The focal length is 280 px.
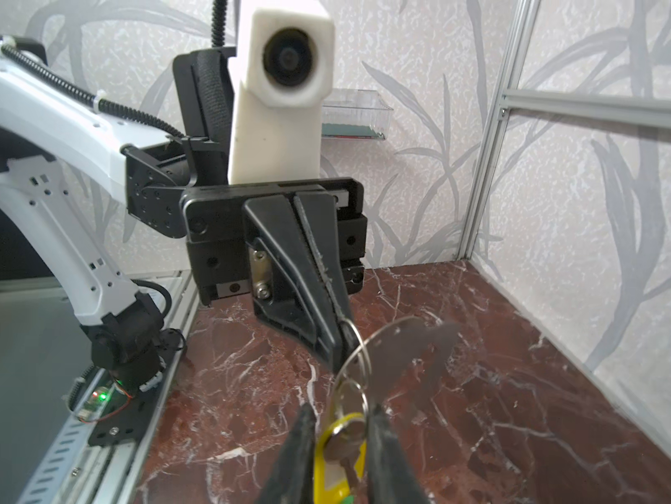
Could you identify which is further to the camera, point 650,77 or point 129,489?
point 650,77

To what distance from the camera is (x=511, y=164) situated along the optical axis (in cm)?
67.1

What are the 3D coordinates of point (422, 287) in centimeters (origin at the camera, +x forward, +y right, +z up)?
(69.6, 21.4, -8.3)

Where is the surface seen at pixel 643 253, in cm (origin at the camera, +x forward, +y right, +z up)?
(43.6, 47.8, -0.1)

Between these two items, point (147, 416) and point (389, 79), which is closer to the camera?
point (147, 416)

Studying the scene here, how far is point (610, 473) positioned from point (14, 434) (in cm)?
82.2

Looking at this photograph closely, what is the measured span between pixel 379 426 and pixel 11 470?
56.5cm

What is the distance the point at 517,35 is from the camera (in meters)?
0.61

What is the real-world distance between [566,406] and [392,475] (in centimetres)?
55.1

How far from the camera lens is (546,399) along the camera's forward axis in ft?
1.49

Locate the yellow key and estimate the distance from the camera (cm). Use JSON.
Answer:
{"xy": [328, 476], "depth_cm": 7.5}

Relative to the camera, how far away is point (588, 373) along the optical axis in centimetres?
50.5

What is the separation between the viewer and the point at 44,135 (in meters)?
0.24

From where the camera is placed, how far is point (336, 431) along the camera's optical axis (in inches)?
3.05

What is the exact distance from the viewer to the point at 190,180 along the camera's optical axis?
0.22m

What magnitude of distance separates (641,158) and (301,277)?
59.6 cm

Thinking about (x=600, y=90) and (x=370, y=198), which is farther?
(x=370, y=198)

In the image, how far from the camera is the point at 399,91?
2.100ft
